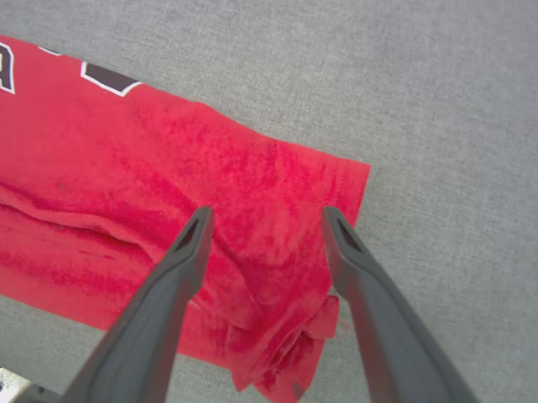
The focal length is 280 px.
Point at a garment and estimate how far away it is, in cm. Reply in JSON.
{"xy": [73, 167], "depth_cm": 16.6}
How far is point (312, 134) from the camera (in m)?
0.17
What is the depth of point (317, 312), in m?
0.15
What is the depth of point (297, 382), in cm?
14.9
